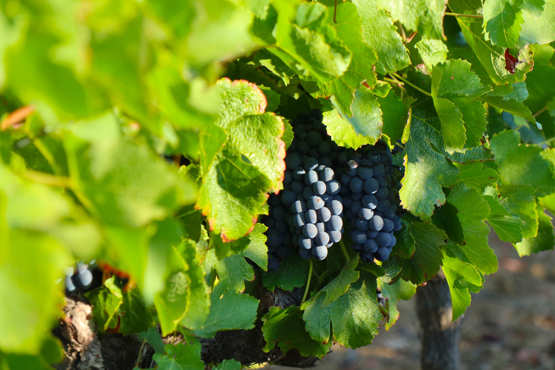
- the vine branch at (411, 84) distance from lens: 57 centimeters
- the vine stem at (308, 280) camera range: 60 centimeters
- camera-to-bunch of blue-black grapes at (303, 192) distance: 56 centimeters
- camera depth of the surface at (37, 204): 32 centimeters
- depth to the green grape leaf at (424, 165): 56 centimeters
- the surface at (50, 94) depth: 30 centimeters
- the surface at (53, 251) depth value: 32 centimeters
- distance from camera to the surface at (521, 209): 73 centimeters
